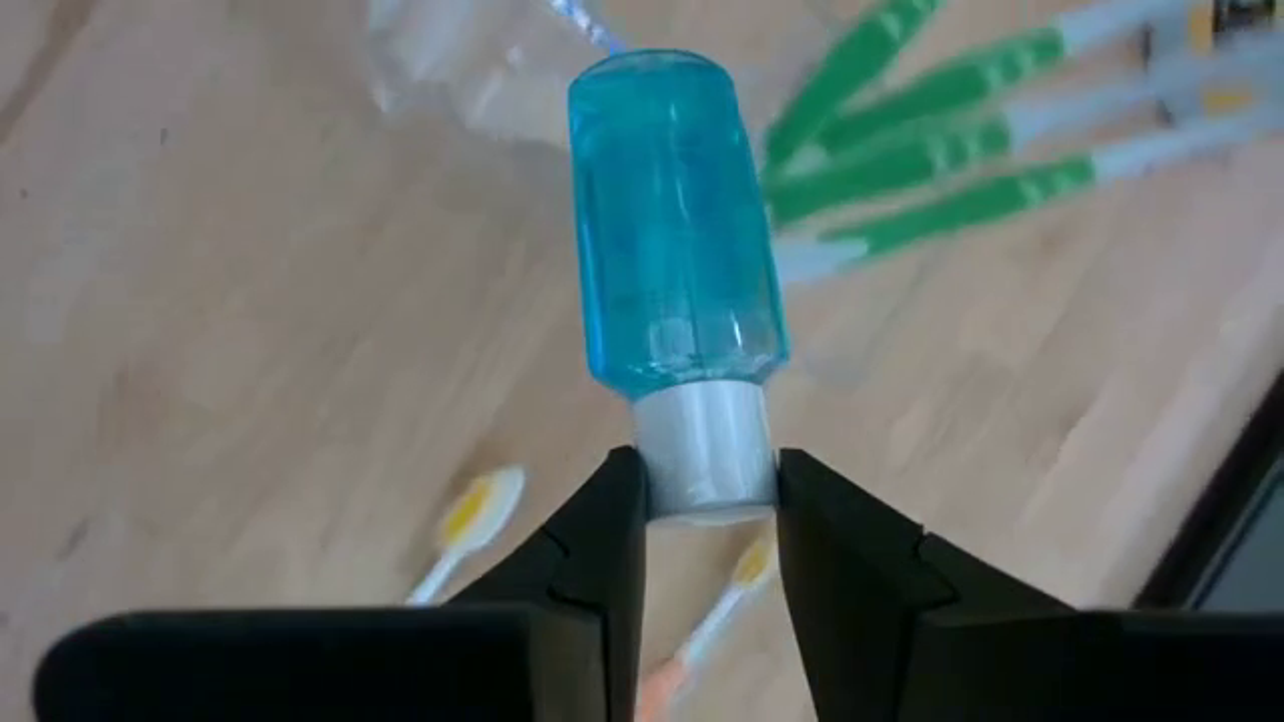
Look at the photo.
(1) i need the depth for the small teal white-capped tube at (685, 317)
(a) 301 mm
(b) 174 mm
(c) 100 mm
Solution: c
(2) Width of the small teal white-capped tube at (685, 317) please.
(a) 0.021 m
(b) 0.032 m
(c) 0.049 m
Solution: b
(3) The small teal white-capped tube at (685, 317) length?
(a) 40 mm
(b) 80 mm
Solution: b
